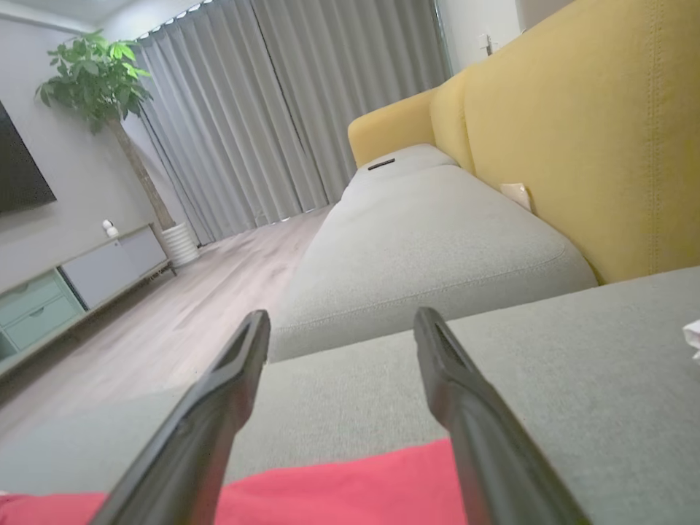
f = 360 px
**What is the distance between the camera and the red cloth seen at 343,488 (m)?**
0.21 metres from the camera.

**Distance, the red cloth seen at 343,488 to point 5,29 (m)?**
I get 3.94 metres.

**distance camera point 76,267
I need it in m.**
I'd estimate 2.19 metres.

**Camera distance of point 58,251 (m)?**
Approximately 2.44 metres.

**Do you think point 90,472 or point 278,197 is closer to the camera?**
Should be point 90,472.

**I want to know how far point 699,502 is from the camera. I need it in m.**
0.16 metres, roughly.

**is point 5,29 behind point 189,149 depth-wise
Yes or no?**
No.

